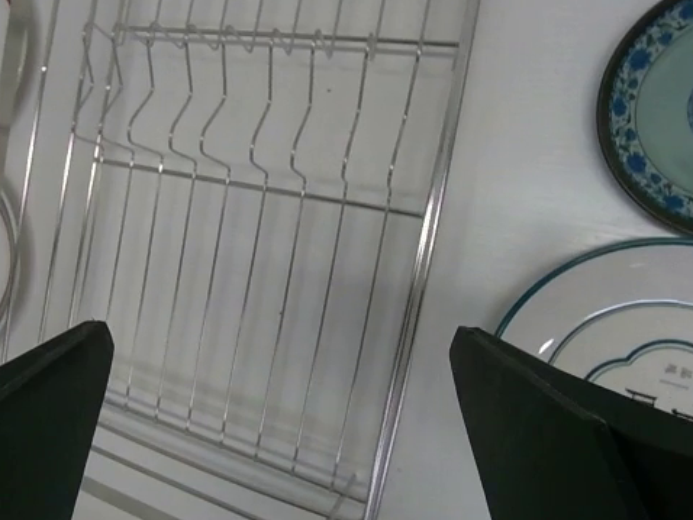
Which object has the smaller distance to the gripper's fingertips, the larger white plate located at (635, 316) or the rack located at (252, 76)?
The larger white plate.

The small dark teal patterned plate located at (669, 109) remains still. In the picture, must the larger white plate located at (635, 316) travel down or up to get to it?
Up.

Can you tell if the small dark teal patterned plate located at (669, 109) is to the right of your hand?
Yes.

